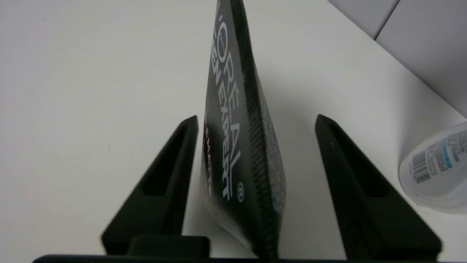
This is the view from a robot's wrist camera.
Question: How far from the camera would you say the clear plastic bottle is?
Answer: It's roughly 0.140 m from the lens.

